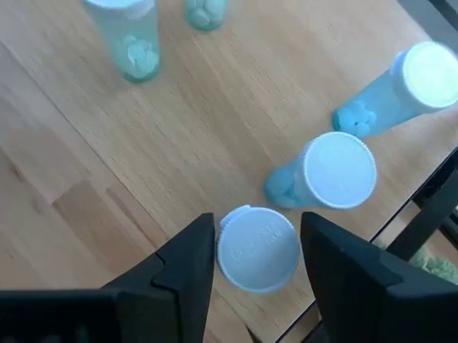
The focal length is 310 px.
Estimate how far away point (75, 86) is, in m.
0.156
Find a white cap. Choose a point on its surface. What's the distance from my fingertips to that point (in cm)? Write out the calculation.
Where the fingertips would meet: at (263, 224), depth ≈ 10.9 cm
White cap: at (258, 251), depth ≈ 9.3 cm
Ahead = object depth - fingertip depth = 9.3 - 10.9 = -1.6 cm
Right of the fingertips ≈ -0.3 cm
Down from the fingertips ≈ 0.5 cm
Distance = √(ahead² + right² + down²) = √((-1.6)² + (-0.3)² + 0.5²) = 1.7 cm
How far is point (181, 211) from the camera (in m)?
0.155
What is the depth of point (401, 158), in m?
0.178
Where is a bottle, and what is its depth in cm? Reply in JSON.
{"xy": [419, 87], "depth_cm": 11.1}
